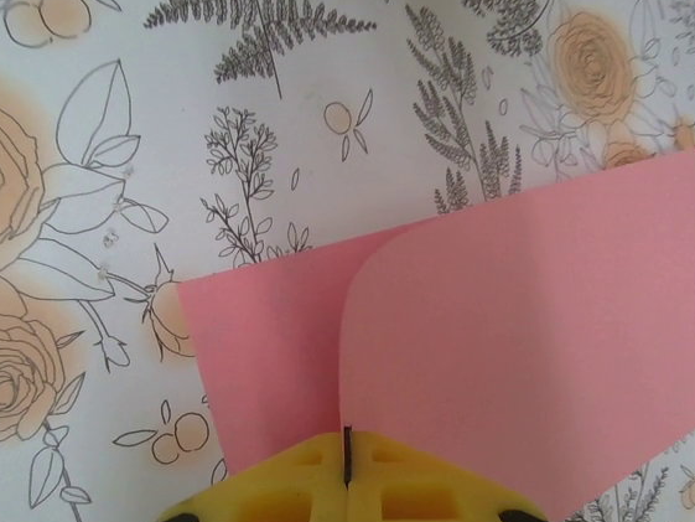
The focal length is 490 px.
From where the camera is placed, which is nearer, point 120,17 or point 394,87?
point 120,17

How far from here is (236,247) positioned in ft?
0.387

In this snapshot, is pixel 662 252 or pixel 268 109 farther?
pixel 662 252

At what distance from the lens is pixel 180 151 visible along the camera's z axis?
0.375ft

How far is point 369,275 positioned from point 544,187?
0.228 ft

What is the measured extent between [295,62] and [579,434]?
142mm

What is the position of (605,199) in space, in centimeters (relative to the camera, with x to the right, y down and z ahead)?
(8.9, -2.1, 16.8)

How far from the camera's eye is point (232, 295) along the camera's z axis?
0.116m

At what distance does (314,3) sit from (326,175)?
47 millimetres

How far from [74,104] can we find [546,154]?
138mm

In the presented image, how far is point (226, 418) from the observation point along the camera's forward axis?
0.372ft

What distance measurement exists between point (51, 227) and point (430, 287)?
0.311 ft

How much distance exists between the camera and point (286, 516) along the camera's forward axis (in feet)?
0.232

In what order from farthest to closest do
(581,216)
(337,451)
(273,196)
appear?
1. (581,216)
2. (273,196)
3. (337,451)

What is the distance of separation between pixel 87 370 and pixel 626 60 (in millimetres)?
204

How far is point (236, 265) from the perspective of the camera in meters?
0.118

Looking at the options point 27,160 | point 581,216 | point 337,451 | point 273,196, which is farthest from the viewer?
point 581,216

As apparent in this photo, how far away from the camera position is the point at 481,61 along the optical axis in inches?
6.02

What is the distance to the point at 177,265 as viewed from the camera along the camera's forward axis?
0.368 ft

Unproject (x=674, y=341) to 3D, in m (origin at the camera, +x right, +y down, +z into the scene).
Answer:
(0.121, 0.030, 0.178)

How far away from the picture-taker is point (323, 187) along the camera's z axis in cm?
12.8

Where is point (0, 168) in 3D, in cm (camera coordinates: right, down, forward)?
(-7.2, -1.9, 9.9)

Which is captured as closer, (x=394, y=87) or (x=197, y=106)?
(x=197, y=106)
